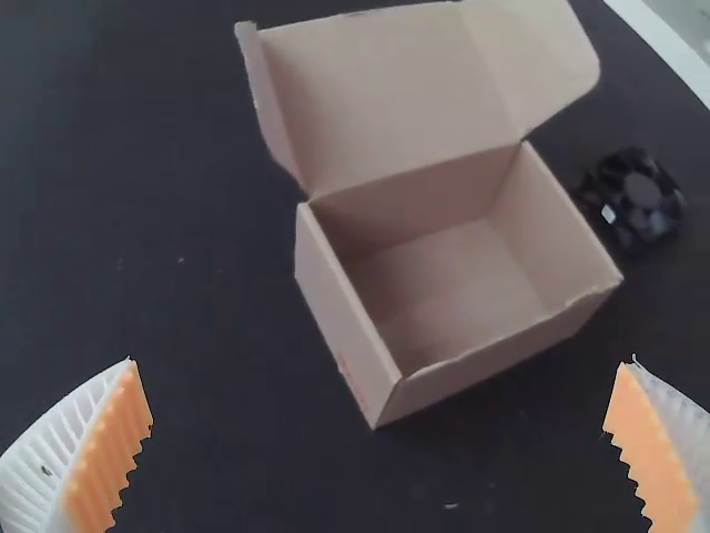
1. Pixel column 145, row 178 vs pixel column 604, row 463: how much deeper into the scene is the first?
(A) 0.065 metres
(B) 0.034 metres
(A) 0.065 metres
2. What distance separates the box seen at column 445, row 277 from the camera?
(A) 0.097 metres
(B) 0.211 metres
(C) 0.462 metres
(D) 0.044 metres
(C) 0.462 metres
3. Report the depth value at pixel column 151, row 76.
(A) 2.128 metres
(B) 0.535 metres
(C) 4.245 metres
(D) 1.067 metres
(B) 0.535 metres
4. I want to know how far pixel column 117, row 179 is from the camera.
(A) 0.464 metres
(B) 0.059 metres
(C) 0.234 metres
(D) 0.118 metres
(A) 0.464 metres
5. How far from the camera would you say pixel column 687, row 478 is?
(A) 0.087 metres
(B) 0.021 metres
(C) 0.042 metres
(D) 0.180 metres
(A) 0.087 metres
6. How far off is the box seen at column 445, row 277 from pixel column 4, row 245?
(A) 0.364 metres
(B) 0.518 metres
(A) 0.364 metres
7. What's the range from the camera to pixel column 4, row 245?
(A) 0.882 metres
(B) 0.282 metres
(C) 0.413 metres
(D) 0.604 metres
(C) 0.413 metres
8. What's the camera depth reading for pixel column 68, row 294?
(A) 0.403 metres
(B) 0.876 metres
(A) 0.403 metres
